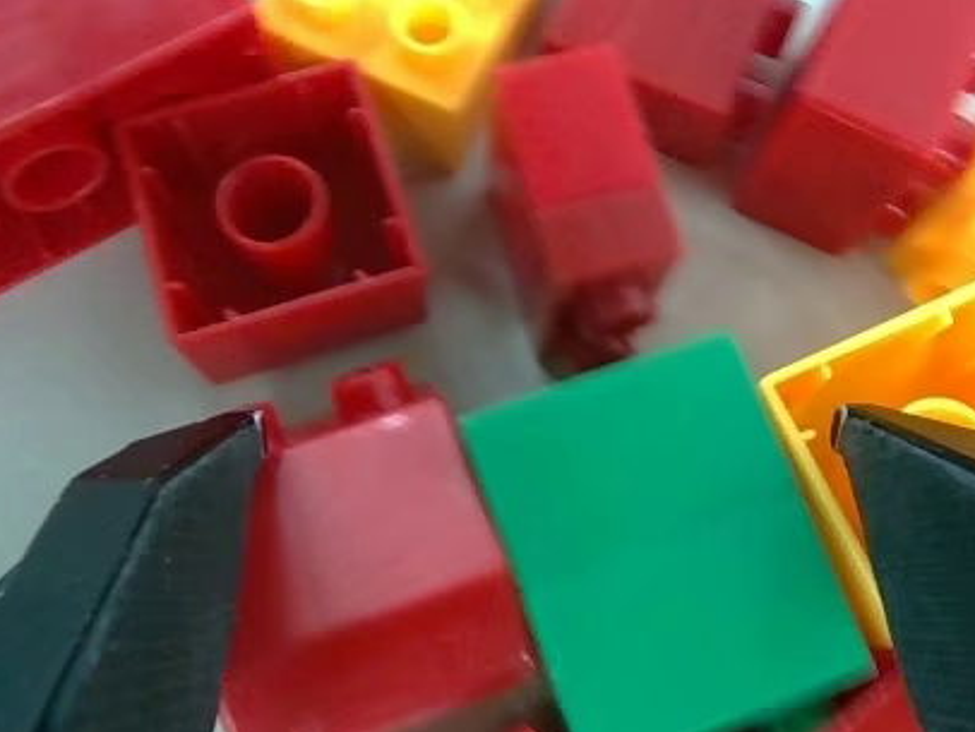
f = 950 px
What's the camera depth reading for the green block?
0.096 m

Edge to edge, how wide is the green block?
0.031 m

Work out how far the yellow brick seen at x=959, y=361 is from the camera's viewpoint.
0.114 m

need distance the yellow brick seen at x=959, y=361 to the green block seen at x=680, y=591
0.048 m

